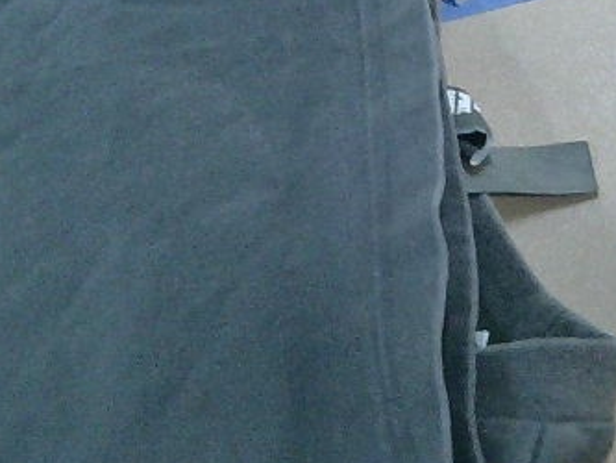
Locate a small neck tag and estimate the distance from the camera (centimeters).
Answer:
(537, 171), 22.0 centimeters

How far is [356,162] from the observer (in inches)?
9.14

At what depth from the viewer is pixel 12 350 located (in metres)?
0.244

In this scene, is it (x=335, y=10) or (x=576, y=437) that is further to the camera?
(x=335, y=10)

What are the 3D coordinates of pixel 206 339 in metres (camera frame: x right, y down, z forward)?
(-0.026, 0.028, 0.225)

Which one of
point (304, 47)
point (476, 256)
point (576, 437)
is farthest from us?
point (304, 47)

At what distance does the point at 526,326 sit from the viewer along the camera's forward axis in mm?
199

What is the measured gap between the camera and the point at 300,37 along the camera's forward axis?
259mm

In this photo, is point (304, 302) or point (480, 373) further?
point (304, 302)

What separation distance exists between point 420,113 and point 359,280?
0.048 metres

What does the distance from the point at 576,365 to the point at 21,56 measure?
21.2 cm

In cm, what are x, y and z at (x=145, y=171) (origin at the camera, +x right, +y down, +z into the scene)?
(-4.7, -1.8, 25.7)

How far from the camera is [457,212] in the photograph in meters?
0.207

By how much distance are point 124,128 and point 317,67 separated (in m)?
0.063

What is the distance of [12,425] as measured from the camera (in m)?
0.234

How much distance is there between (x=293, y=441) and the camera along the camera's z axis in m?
0.202

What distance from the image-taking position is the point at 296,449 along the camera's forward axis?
0.660 ft

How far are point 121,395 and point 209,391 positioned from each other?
0.081ft
